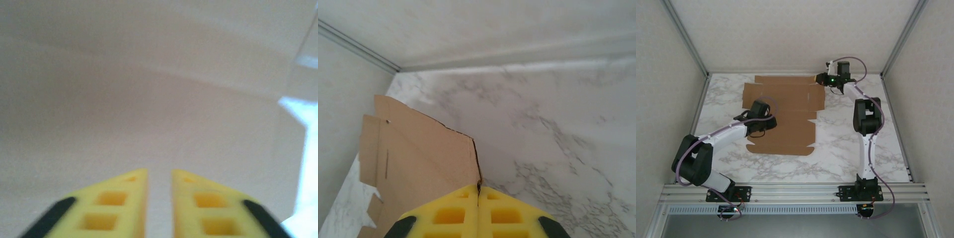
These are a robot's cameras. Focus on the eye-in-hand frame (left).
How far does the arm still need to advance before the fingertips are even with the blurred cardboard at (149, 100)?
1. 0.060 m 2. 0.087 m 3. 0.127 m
2.
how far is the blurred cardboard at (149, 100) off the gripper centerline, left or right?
0.010 m to the left.
